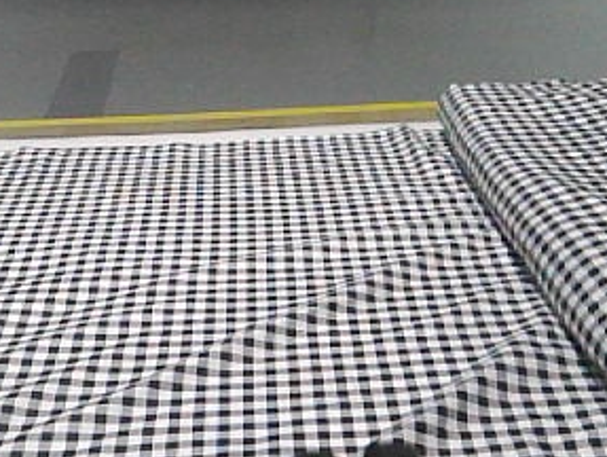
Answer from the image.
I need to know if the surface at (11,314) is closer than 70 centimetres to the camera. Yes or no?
No
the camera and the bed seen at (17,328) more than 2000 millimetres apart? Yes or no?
No
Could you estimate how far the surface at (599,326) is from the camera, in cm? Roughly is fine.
90 centimetres, roughly.
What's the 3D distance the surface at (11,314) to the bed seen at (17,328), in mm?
The distance is about 33 millimetres.
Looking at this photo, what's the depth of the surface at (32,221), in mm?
The camera is 1281 millimetres from the surface at (32,221).
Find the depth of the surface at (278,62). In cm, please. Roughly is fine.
It's roughly 365 centimetres from the lens.
